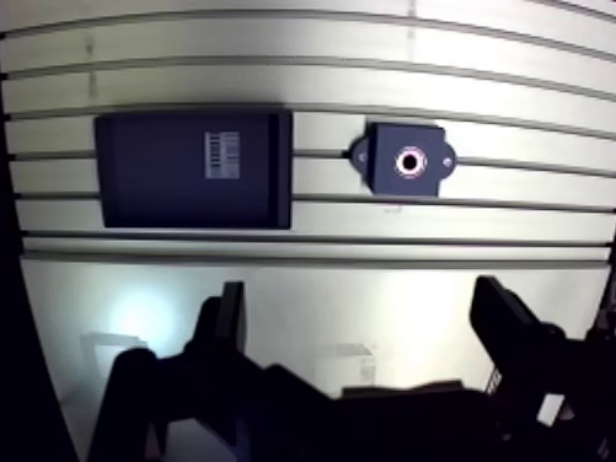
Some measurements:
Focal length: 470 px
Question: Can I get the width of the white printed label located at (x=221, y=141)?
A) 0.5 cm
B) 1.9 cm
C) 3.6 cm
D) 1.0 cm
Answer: C)

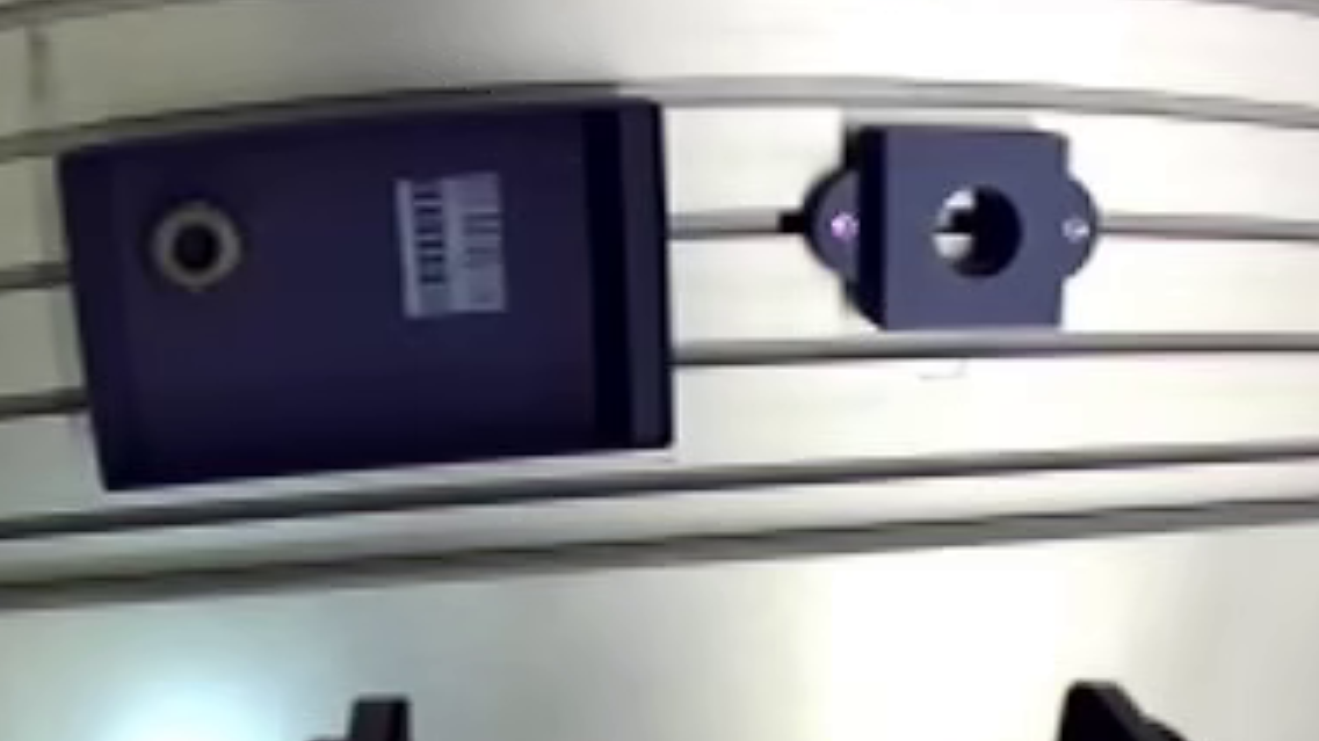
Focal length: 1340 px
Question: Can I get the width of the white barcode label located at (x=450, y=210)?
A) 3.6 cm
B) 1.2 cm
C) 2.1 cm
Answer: A)

